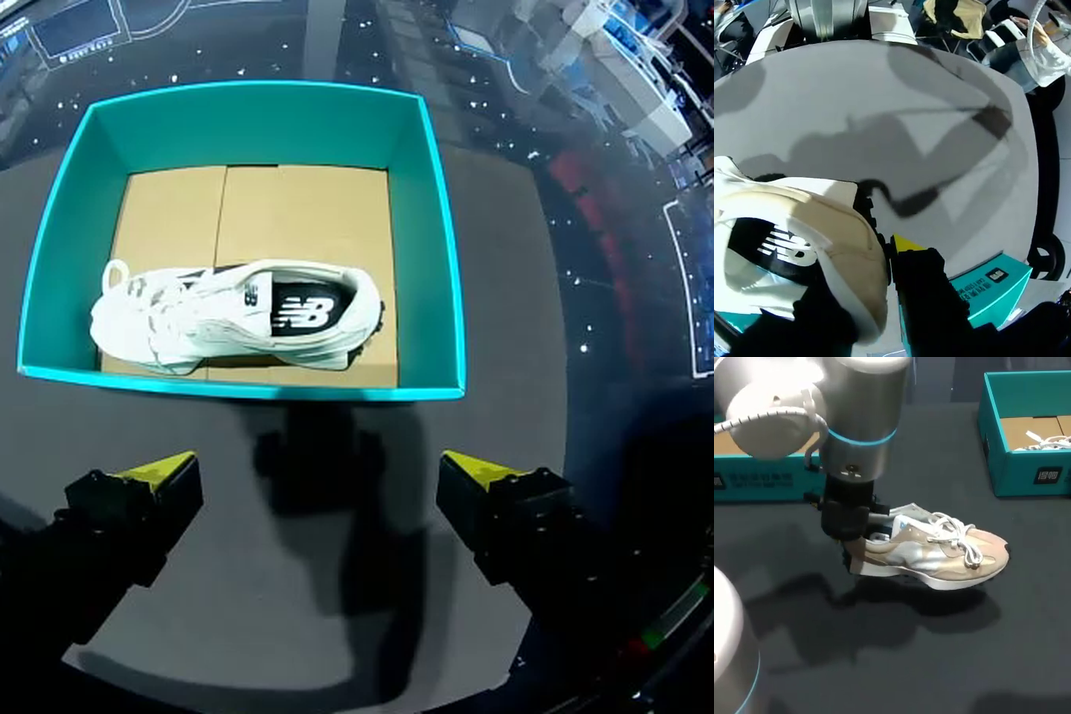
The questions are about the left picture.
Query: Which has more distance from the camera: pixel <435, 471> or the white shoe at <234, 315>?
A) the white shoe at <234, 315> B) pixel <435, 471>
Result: B) pixel <435, 471>
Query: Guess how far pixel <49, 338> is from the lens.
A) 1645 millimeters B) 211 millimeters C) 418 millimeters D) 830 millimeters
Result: B) 211 millimeters
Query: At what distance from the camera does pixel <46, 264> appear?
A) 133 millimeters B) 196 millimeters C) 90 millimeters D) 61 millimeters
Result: B) 196 millimeters
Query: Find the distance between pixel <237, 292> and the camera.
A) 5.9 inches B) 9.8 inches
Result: B) 9.8 inches
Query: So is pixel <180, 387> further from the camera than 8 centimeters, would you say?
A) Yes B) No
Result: A) Yes
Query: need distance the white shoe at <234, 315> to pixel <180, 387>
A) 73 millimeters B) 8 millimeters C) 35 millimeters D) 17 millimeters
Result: A) 73 millimeters
